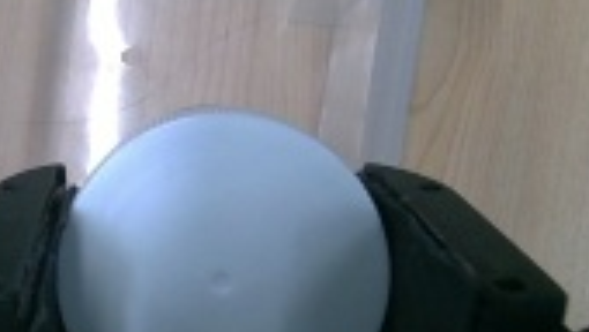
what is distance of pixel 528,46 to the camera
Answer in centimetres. 27.2 cm
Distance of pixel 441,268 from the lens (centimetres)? 8.3 cm
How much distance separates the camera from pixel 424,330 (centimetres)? 8.7 cm
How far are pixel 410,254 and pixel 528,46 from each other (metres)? 0.199 m
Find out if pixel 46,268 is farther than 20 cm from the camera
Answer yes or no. no
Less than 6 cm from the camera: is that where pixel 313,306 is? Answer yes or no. no
